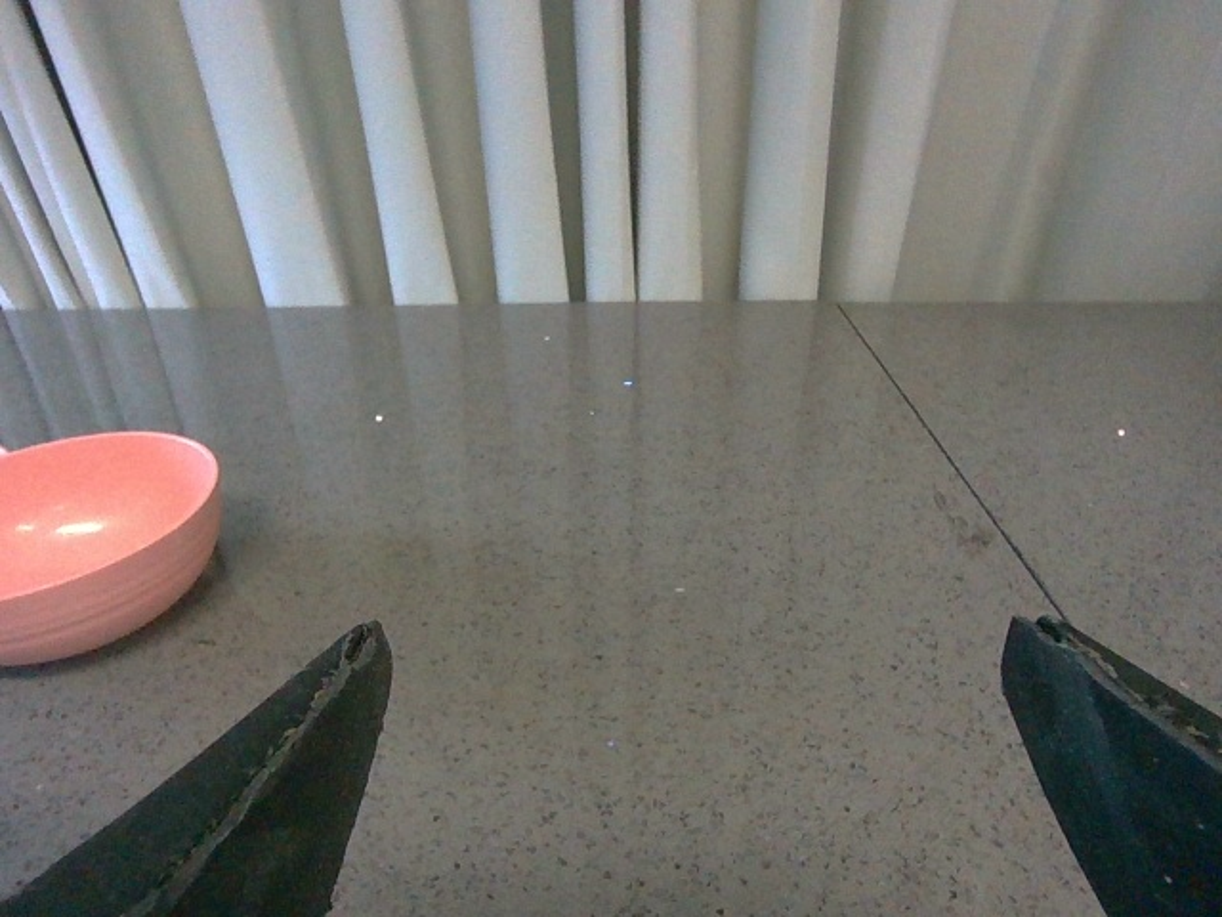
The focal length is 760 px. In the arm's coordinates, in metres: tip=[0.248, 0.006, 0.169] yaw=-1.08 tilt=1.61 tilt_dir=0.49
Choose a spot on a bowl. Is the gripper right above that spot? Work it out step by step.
Bowl: at (94, 535)
Spot straight below the gripper: below the image
Offset right in the image ≈ -0.275 m
Offset up in the image ≈ 0.242 m
Image right, in the arm's axes = (cos(yaw), sin(yaw)) = (cos(-1.08), sin(-1.08)) = (0.471, -0.882)
Image up, in the arm's axes = (-sin(yaw), cos(yaw)) = (0.882, 0.471)
Move = offset right · image right + offset up · image up = -0.275 · (0.471, -0.882) + 0.242 · (0.882, 0.471) = (0.084, 0.357) m
New position = tip + move = (0.248, 0.006) + (0.084, 0.357) = (0.332, 0.363) m
Distance to move = √(0.084² + 0.357²) = 0.367 m
Lined up (within 0.02 m)? 0.367 ≥ 0.02, so no
